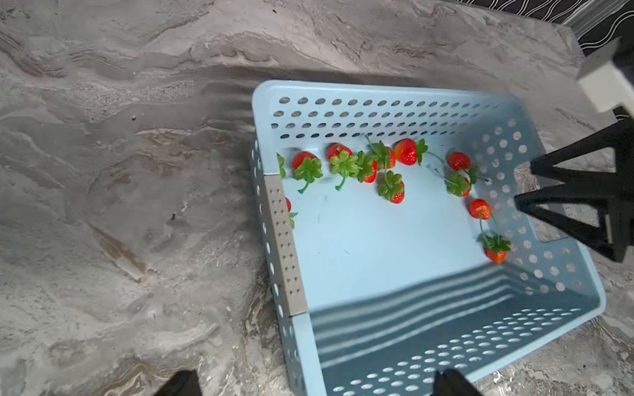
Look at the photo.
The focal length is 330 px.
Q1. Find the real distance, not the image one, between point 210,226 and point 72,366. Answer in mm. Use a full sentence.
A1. As the crow flies, point 210,226 to point 72,366 is 118 millimetres.

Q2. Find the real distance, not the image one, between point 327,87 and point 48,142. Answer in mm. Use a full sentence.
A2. As the crow flies, point 327,87 to point 48,142 is 208 millimetres.

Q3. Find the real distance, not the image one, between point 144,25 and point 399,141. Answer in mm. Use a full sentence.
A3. As the crow flies, point 144,25 to point 399,141 is 268 millimetres.

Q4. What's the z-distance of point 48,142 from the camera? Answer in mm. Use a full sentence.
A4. Along the camera's viewing axis, point 48,142 is 239 millimetres out.

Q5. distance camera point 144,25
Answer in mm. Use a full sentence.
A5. The camera is separated from point 144,25 by 301 millimetres.

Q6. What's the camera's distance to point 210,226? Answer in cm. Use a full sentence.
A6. The range from the camera to point 210,226 is 26 centimetres.

